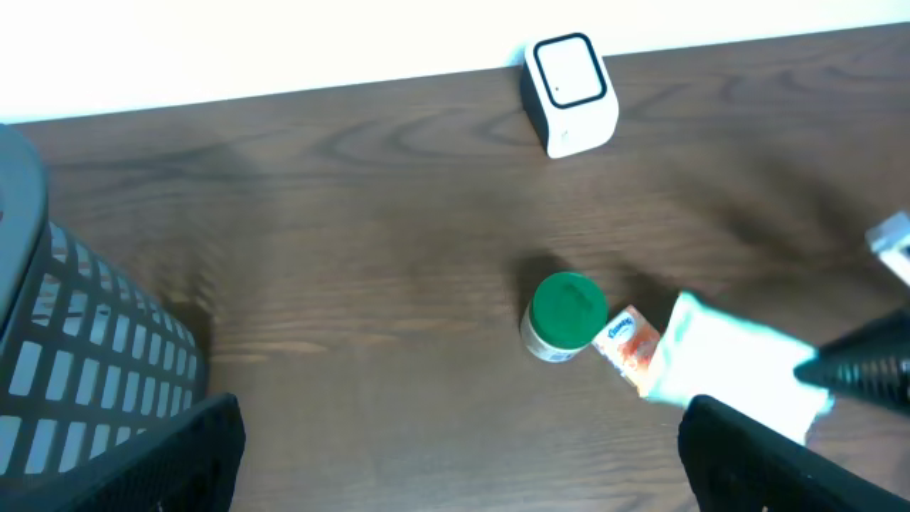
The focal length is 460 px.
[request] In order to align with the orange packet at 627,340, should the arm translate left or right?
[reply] right
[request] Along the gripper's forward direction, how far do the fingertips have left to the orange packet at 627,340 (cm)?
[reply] ~29.7 centimetres
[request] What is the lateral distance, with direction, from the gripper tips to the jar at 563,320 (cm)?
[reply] right 9.2 centimetres
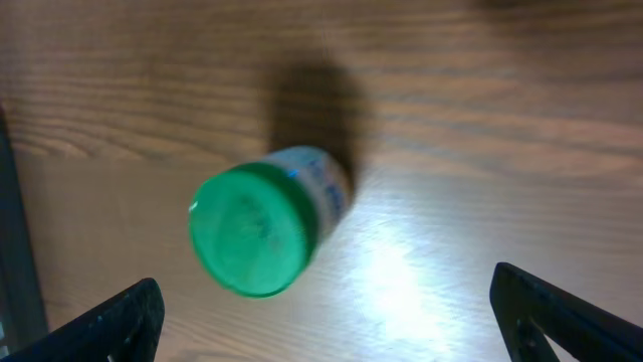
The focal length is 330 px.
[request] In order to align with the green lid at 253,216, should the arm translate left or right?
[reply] left
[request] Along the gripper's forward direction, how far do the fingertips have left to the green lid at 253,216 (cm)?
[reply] ~6.2 centimetres
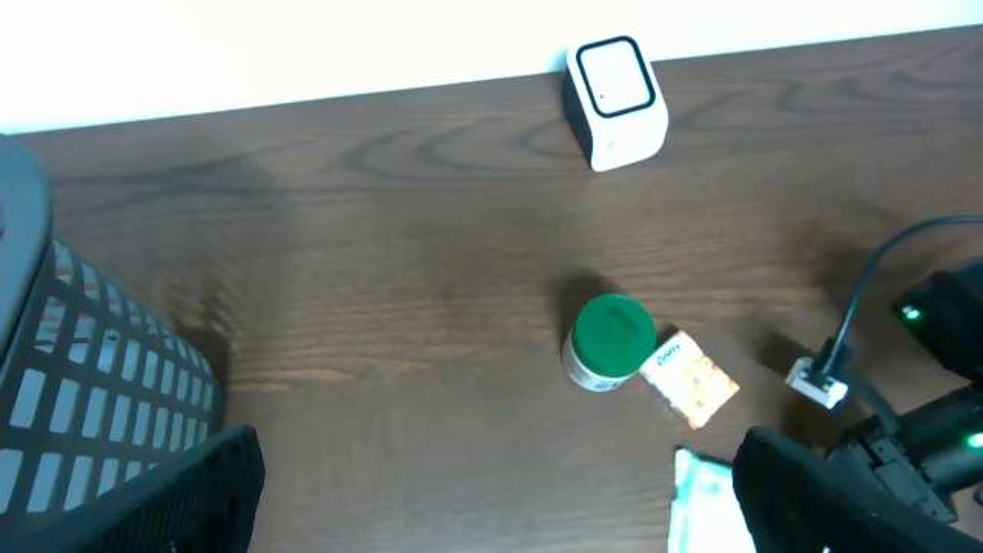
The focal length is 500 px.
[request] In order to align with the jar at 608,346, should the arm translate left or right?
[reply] right
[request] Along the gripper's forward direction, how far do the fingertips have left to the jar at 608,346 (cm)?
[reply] ~26.9 centimetres
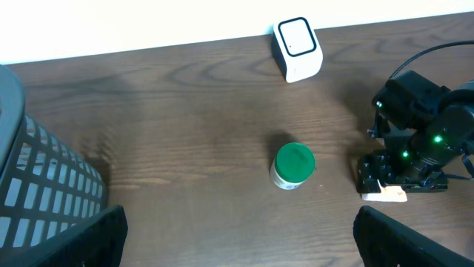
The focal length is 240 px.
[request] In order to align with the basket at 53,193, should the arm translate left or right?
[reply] left
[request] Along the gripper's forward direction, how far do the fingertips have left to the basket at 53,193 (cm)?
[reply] ~15.5 centimetres
